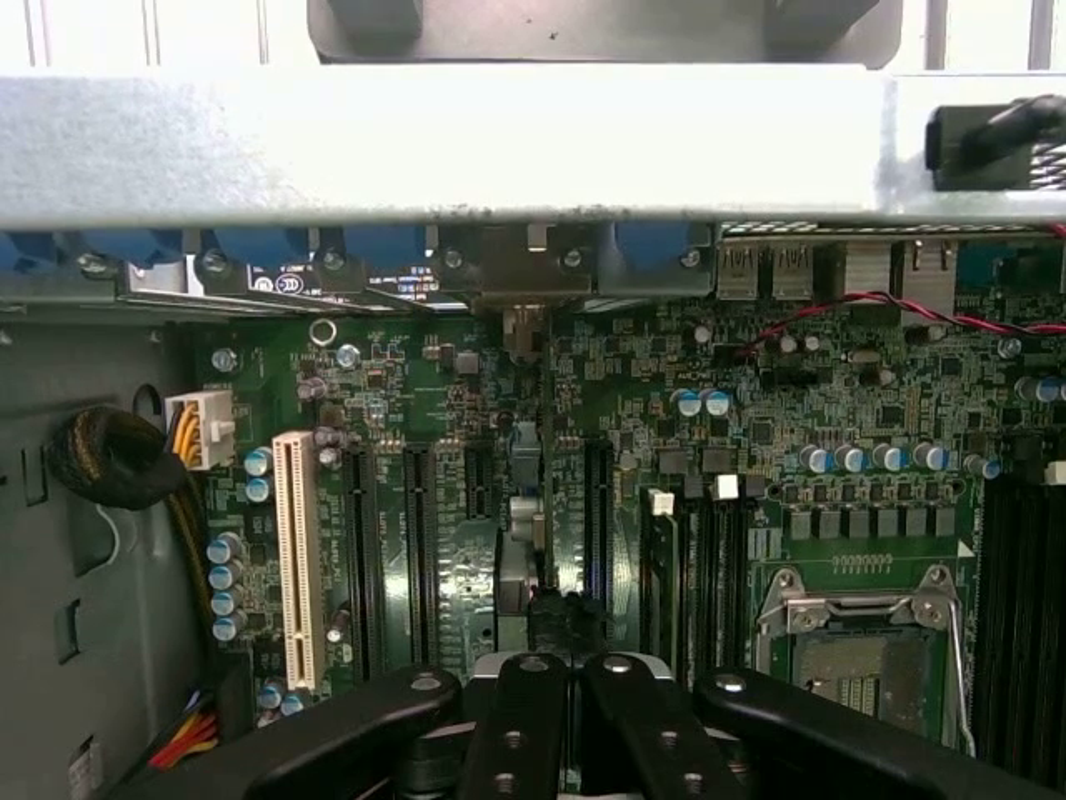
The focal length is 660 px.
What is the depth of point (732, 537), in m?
0.230
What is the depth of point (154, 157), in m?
0.070
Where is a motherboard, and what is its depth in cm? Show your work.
Position in the image: (753, 467)
Edge pixels: (207, 502), (983, 495)
Apparent span = √((983 − 207)² + (502 − 495)²) = 776 px
Physical span ≈ 27.4 cm
Distance = focal length × physical span / apparent span = 660 × 27.4 / 776 = 23.3 cm
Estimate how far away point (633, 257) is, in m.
0.109
